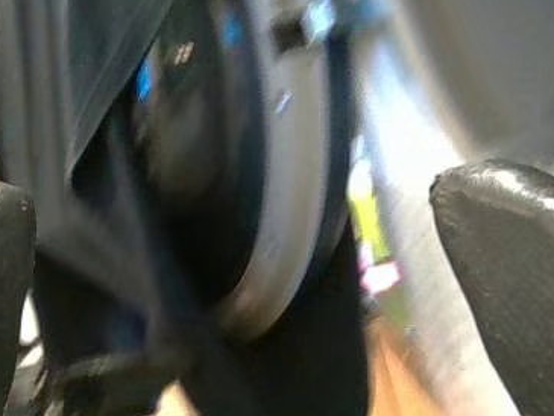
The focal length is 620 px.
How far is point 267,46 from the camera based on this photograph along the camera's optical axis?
0.32 m

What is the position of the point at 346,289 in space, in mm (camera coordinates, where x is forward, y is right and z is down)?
(393, 43, 51)

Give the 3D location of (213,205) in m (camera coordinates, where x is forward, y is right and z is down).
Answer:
(0.372, -0.039, -0.002)

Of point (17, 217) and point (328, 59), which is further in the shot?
point (328, 59)

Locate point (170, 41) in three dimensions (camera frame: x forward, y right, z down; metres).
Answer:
(0.339, -0.060, -0.094)

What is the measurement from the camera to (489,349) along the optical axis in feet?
0.30

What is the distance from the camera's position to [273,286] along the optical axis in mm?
378

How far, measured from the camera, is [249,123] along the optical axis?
340 mm

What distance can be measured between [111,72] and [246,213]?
112 mm

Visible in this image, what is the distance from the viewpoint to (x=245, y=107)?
1.106 ft

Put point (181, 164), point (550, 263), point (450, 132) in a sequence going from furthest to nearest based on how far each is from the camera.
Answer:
point (181, 164) → point (450, 132) → point (550, 263)

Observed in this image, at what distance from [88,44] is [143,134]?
2.38 inches

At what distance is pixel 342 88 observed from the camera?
0.31 meters

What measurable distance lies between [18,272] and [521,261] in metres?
0.07

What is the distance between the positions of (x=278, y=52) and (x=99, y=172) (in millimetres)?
127

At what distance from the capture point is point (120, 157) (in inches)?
13.78

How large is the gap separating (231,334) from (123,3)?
0.687ft

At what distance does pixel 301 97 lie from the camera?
0.32 metres

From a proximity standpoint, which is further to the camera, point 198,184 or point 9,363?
point 198,184

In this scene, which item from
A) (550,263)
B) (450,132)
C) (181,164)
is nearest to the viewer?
(550,263)

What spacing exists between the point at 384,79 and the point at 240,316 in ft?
0.60

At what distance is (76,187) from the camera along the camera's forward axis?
0.36 metres

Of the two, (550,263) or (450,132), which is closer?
(550,263)
